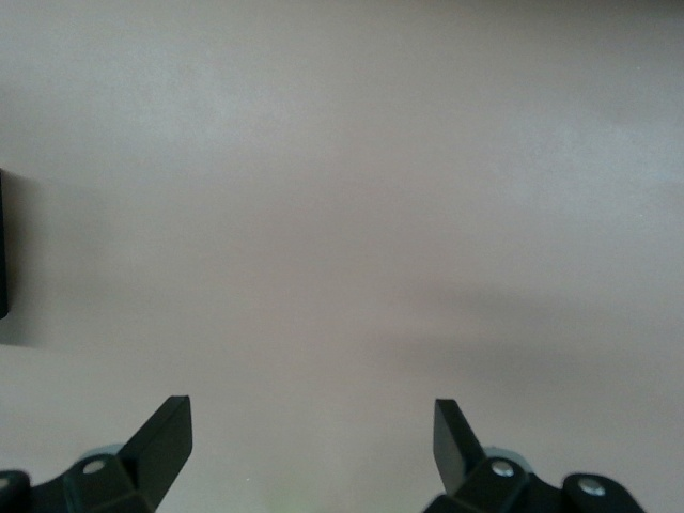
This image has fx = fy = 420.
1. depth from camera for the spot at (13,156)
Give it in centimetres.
approx. 56.8 centimetres
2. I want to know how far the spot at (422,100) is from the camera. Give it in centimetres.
approx. 54.2 centimetres
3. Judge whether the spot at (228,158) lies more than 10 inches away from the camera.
yes
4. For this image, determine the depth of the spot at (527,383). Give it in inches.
approx. 23.9 inches
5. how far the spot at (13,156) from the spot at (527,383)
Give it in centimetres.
approx. 80.0 centimetres
